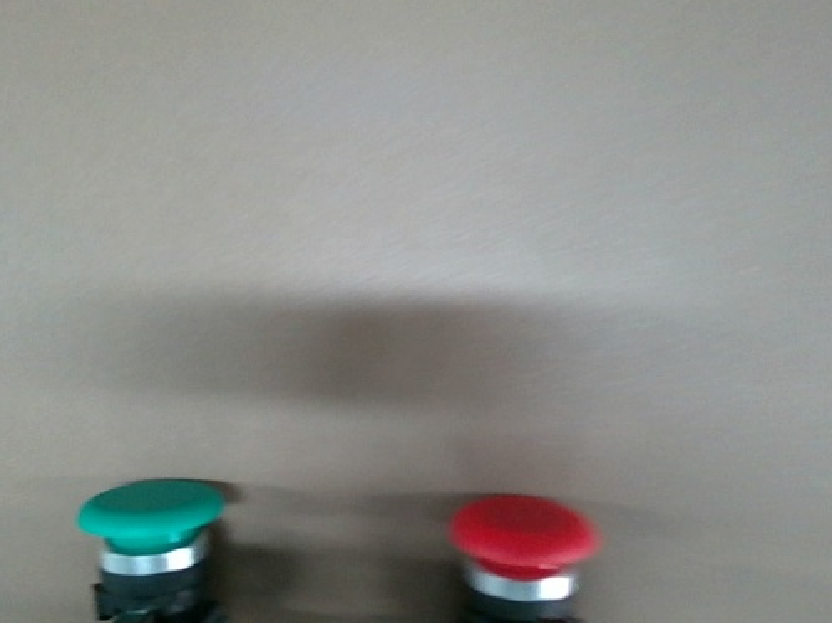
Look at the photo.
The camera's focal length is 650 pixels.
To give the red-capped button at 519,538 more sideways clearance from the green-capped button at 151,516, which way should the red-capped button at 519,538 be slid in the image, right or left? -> Right
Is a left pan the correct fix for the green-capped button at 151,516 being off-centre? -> Yes
